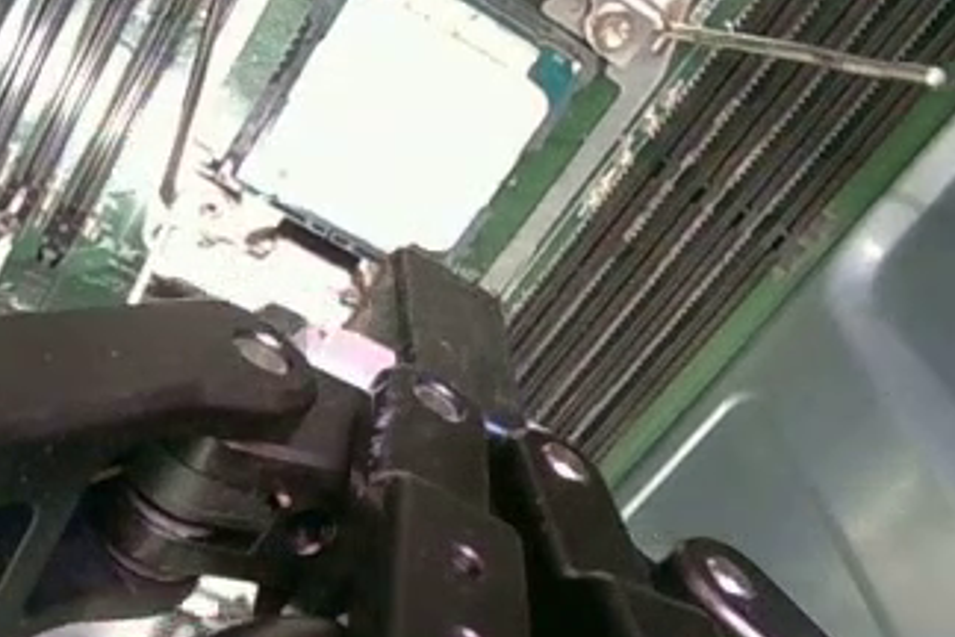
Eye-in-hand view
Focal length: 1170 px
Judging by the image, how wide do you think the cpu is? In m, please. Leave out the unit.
0.044
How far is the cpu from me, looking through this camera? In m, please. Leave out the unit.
0.220
